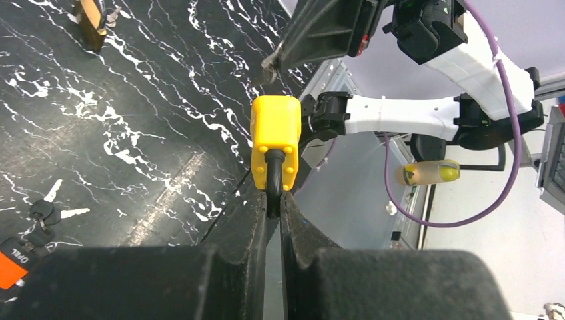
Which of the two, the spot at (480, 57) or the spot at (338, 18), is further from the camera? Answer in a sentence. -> Out of the spot at (480, 57) and the spot at (338, 18), the one further from the camera is the spot at (480, 57).
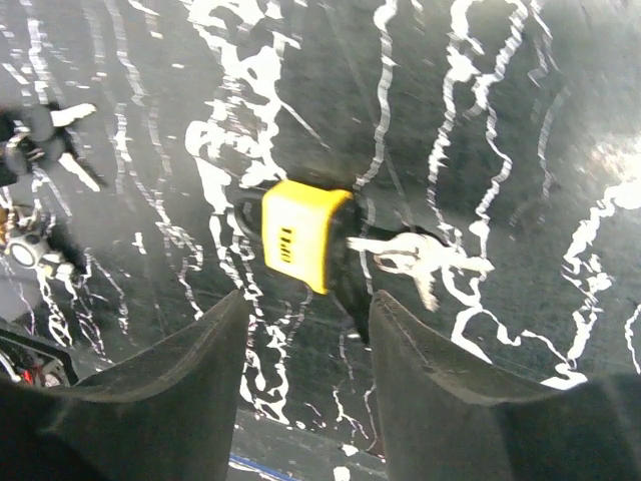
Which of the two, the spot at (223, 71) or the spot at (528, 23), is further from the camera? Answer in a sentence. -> Out of the spot at (223, 71) and the spot at (528, 23), the one further from the camera is the spot at (223, 71).
